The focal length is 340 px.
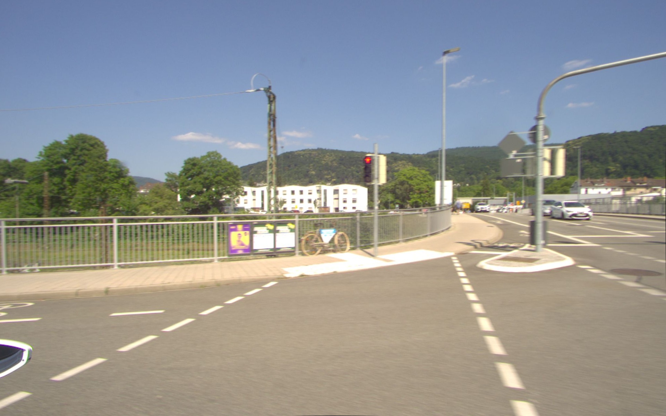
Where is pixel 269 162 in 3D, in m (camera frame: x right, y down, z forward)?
(-3.66, -2.87, 19.55)

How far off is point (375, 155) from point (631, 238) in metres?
12.2

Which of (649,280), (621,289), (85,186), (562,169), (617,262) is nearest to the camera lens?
(621,289)

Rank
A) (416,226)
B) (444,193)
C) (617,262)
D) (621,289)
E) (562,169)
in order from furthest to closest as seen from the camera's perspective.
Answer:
1. (444,193)
2. (416,226)
3. (562,169)
4. (617,262)
5. (621,289)

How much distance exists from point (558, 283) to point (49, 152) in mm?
101336

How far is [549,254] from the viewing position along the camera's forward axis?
10.1 meters

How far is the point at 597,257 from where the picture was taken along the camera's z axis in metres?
10.2

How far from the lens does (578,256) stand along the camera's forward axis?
10.4 m

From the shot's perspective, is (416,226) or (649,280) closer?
(649,280)

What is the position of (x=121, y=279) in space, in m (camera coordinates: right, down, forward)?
(-4.59, 1.36, 7.38)

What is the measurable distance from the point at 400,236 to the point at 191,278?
8518 mm

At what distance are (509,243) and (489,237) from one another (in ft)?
4.58

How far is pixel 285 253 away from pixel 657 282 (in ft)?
28.6

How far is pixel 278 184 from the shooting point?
19.9 m

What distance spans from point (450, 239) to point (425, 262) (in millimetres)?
5219

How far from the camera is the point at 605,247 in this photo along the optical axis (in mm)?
12190

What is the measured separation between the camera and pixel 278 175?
19764 mm

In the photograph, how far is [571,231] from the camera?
59.8 ft

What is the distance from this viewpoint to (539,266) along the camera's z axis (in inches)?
323

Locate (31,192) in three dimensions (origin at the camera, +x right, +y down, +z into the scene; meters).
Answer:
(-69.47, -4.78, 78.22)

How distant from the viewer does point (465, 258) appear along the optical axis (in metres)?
10.5

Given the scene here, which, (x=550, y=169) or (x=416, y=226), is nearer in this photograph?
(x=550, y=169)

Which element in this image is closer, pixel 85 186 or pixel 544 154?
pixel 544 154
